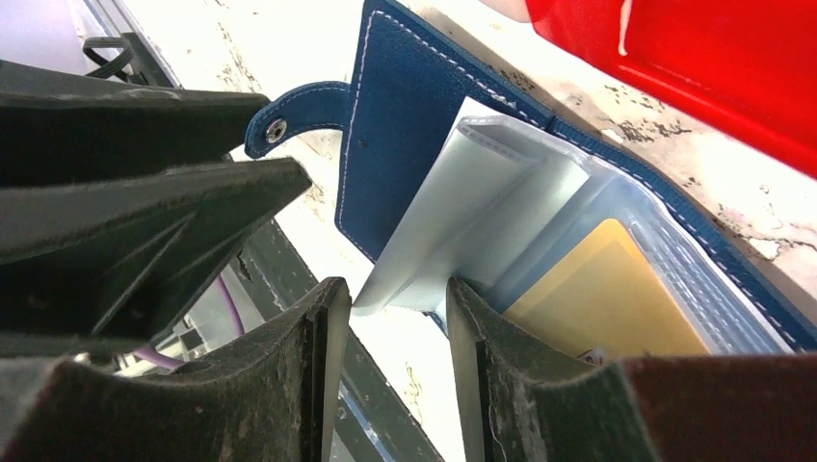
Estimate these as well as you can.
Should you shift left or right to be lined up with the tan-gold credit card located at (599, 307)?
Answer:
right
